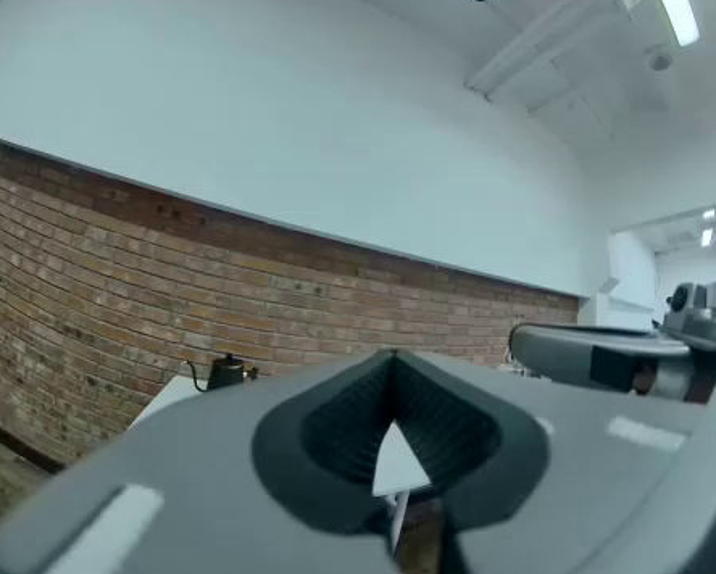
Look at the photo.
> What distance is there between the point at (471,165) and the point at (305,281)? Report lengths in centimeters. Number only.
109.7
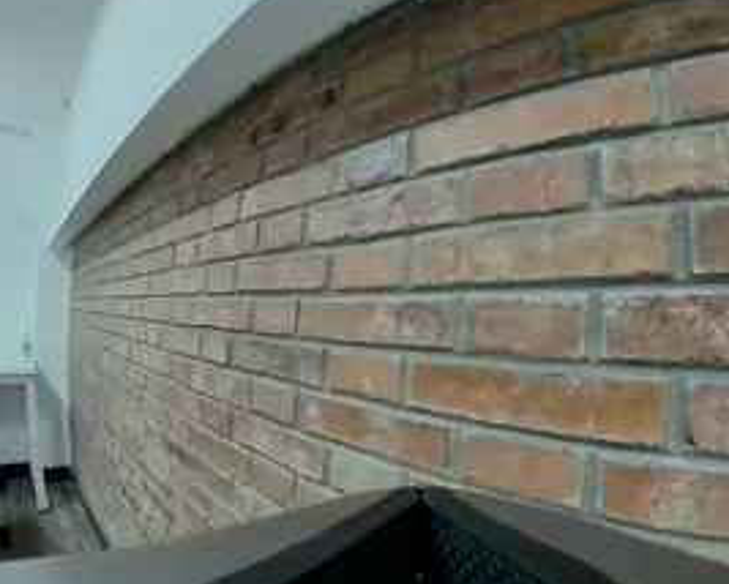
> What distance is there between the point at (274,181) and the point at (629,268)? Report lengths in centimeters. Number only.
48.3
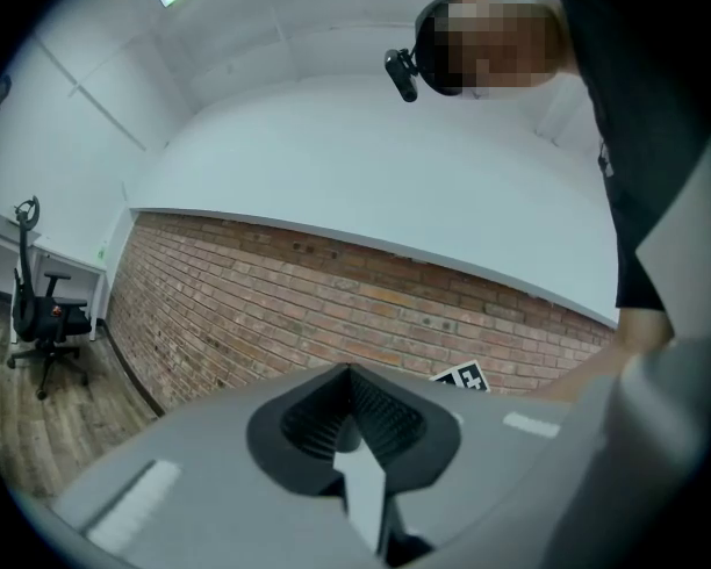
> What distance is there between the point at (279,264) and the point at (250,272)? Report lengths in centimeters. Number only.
16.0
